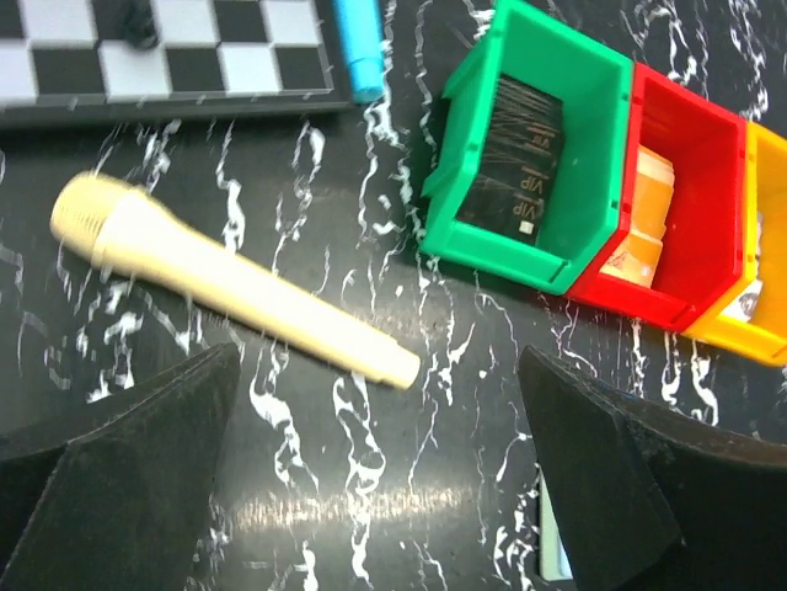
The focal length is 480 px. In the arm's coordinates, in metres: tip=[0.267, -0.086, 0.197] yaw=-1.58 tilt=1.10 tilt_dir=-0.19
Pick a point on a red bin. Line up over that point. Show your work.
Red bin: at (673, 122)
Going straight down, the gripper lands at: (285, 377)
Gap right in the picture ≈ 0.300 m
Gap up in the picture ≈ 0.212 m
Picture right, in the arm's axes = (cos(yaw), sin(yaw)) = (cos(-1.58), sin(-1.58)) = (-0.009, -1.000)
Picture up, in the arm's axes = (-sin(yaw), cos(yaw)) = (1.000, -0.009)
Move = gap right × picture right + gap up × picture up = 0.300 × (-0.009, -1.000) + 0.212 × (1.000, -0.009) = (0.209, -0.302) m
Goal = tip + move = (0.267, -0.086) + (0.209, -0.302) = (0.476, -0.388) m
Distance to move = √(0.209² + (-0.302)²) = 0.367 m
Lined up before moving (within 0.02 m)? 0.367 ≥ 0.02, so no
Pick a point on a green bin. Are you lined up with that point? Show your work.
Green bin: at (529, 46)
Going straight down, the gripper lands at: (285, 377)
Gap right in the picture ≈ 0.158 m
Gap up in the picture ≈ 0.243 m
Picture right, in the arm's axes = (cos(yaw), sin(yaw)) = (cos(-1.58), sin(-1.58)) = (-0.009, -1.000)
Picture up, in the arm's axes = (-sin(yaw), cos(yaw)) = (1.000, -0.009)
Move = gap right × picture right + gap up × picture up = 0.158 × (-0.009, -1.000) + 0.243 × (1.000, -0.009) = (0.242, -0.160) m
Goal = tip + move = (0.267, -0.086) + (0.242, -0.160) = (0.509, -0.246) m
Distance to move = √(0.242² + (-0.160)²) = 0.290 m
Lined up (within 0.02 m)? 0.290 ≥ 0.02, so no
